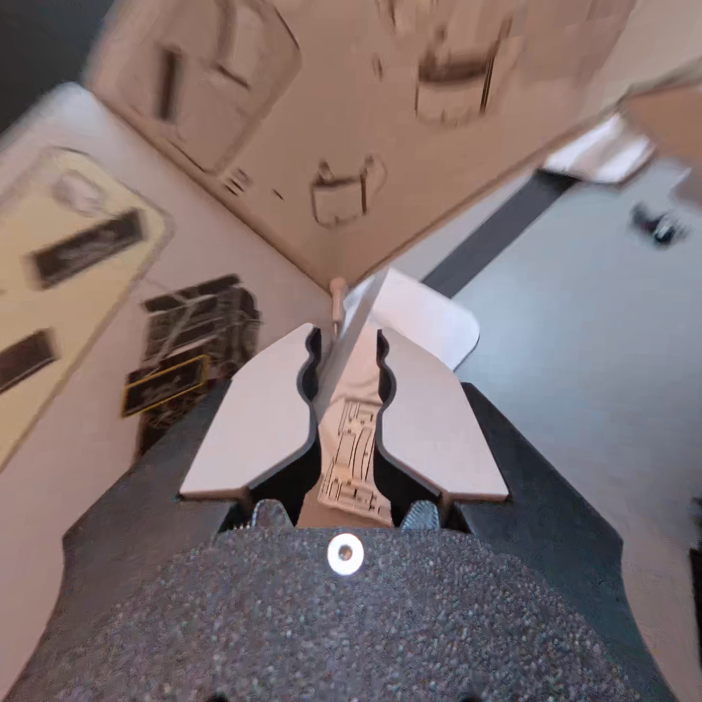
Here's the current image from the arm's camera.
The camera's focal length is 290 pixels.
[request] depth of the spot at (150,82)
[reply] 90mm or so.
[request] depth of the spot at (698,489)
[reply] 202mm or so.
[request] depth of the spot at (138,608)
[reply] 43mm or so.
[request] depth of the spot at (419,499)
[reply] 66mm or so.
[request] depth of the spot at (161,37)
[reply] 85mm or so.
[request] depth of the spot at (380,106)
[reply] 104mm or so.
